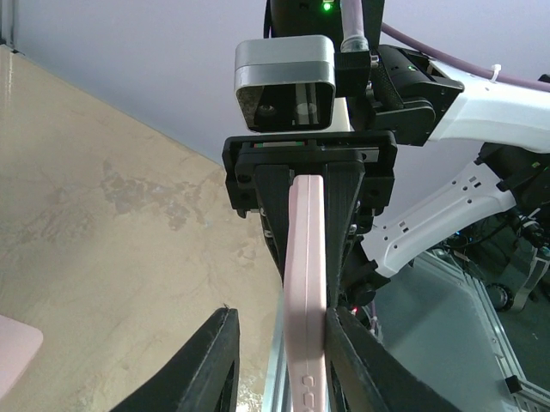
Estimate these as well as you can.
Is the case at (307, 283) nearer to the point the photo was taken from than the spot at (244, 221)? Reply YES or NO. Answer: YES
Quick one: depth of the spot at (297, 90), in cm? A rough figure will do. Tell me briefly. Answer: Seen from the camera, the spot at (297, 90) lies at a depth of 14 cm.
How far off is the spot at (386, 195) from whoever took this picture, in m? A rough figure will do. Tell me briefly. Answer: The spot at (386, 195) sits 0.21 m from the camera.
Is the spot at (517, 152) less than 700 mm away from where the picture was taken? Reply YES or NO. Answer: YES
